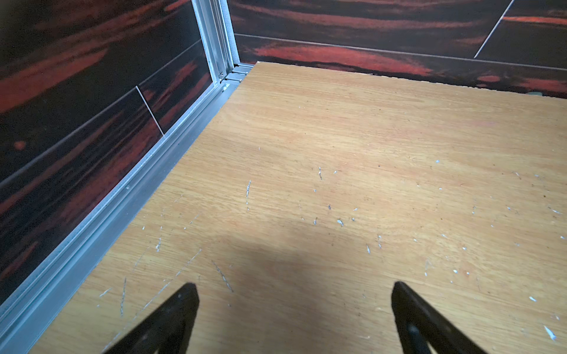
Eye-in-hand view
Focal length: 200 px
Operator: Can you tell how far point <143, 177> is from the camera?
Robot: 0.274 m.
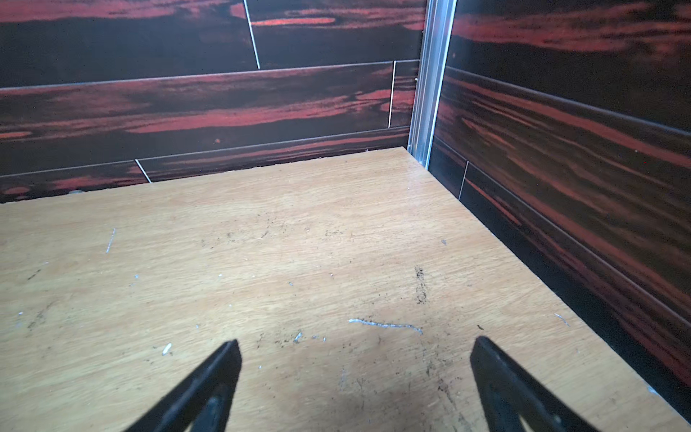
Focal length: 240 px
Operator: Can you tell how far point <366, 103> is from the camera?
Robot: 0.461 m.
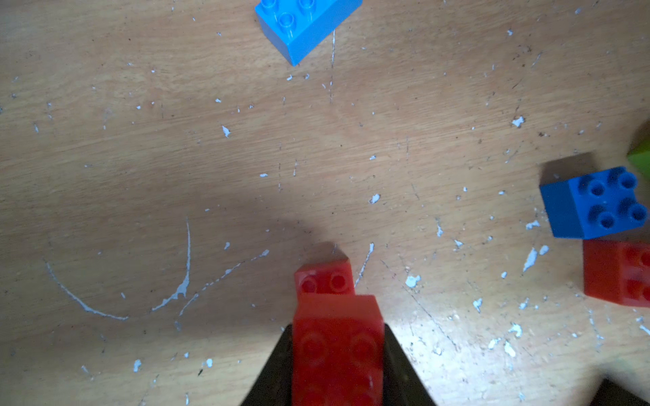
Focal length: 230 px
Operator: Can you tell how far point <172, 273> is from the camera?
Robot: 0.144 m.
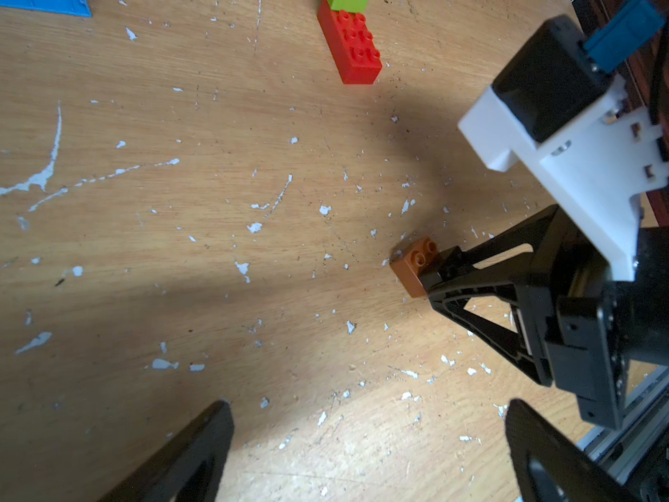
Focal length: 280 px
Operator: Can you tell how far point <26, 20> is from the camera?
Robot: 0.167 m.
